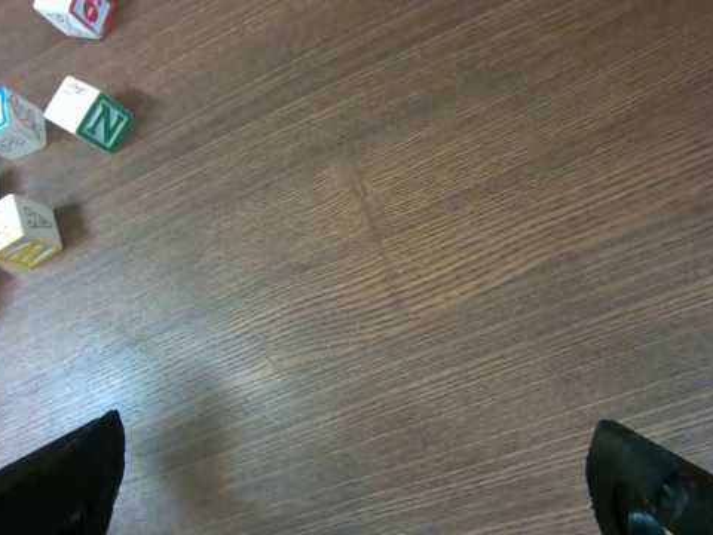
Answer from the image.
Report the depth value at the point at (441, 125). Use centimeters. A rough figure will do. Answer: ~26 centimeters
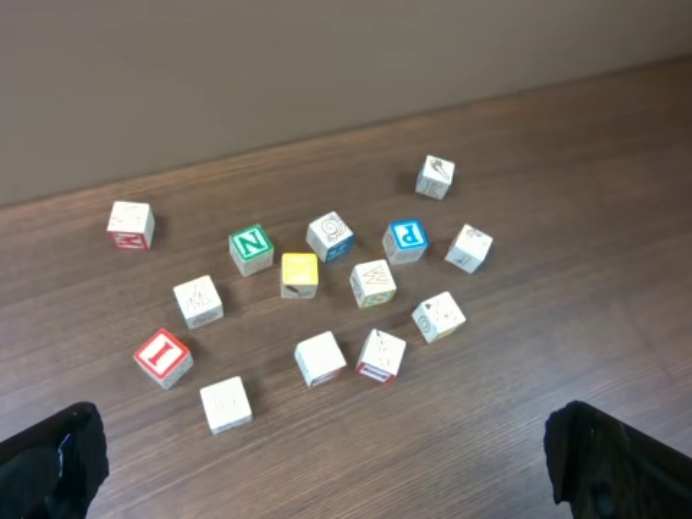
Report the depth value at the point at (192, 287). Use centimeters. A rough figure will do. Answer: ~38 centimeters
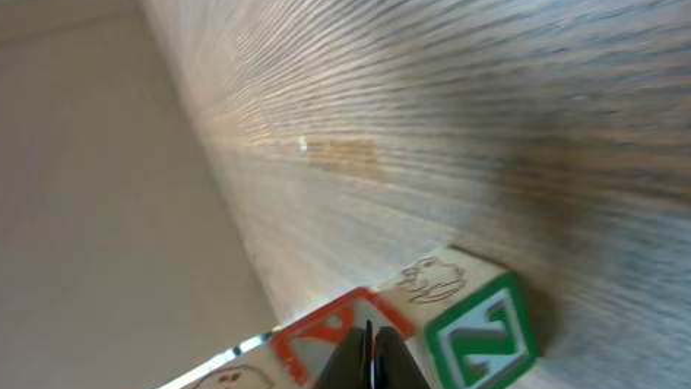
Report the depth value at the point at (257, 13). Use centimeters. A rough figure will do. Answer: ~22 centimeters
